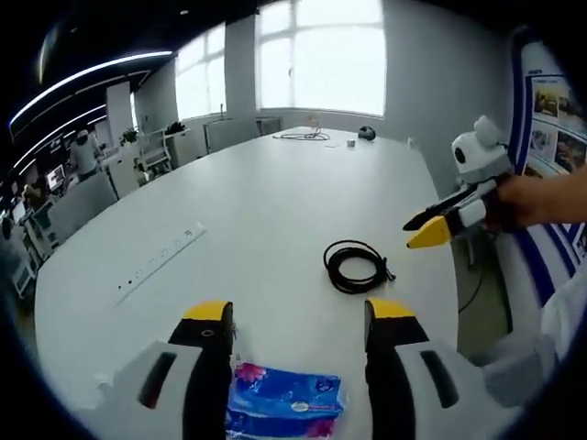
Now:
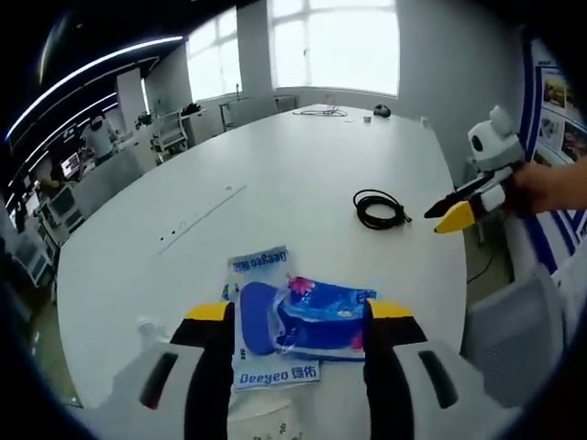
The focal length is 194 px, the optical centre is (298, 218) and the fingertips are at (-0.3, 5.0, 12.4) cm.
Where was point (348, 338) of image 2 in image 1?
[304, 429]
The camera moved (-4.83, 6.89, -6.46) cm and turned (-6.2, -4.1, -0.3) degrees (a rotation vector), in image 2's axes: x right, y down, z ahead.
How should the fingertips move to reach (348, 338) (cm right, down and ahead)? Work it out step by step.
In image 1: (304, 429)
Lens distortion: too large to triangulate
Estimated depth ≈ 19.8 cm
Right of the camera ≈ 6.1 cm
Down from the camera ≈ 14.8 cm
Offset = (right, down, depth) - fingertips = (6.1, 14.8, 19.8) - (-0.3, 5.0, 12.4) = (6.4, 9.8, 7.4) cm
If I closed now, would that point be between the fingertips? no
